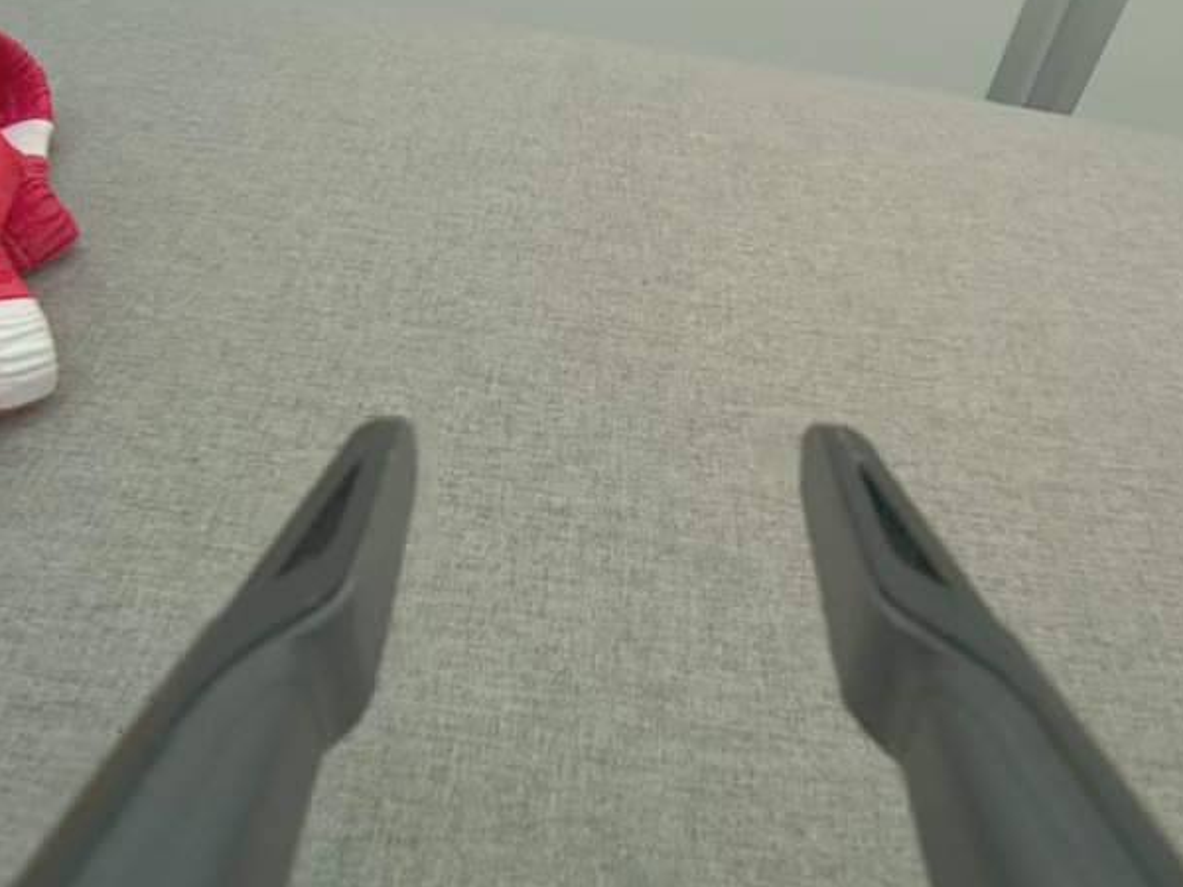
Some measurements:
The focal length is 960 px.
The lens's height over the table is 16.2 centimeters.
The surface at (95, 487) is 0.0 centimeters above the table.
